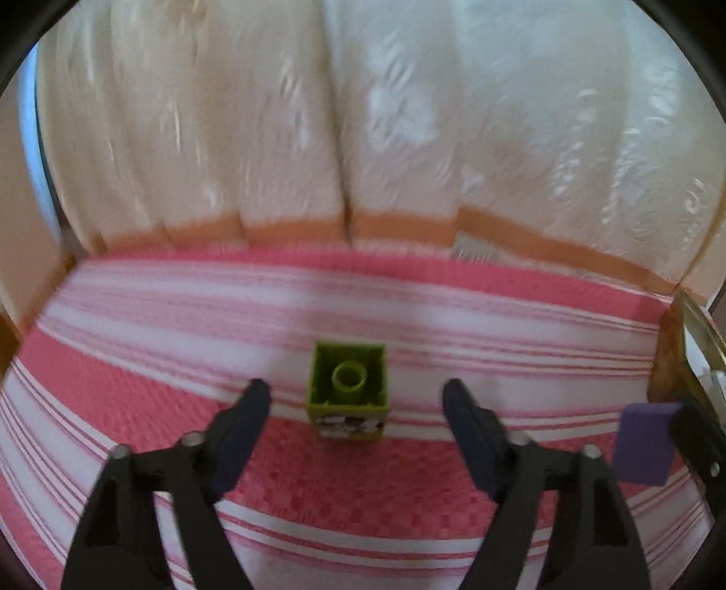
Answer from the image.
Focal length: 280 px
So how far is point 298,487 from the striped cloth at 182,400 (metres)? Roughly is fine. approx 0.10 metres
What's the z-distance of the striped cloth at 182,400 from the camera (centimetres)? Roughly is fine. Estimated at 15 centimetres.
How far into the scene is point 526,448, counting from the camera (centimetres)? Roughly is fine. 6 centimetres or so.
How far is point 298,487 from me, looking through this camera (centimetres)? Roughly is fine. I'd estimate 12 centimetres.
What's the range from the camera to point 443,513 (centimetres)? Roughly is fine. About 11 centimetres.
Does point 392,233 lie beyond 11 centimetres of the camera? yes
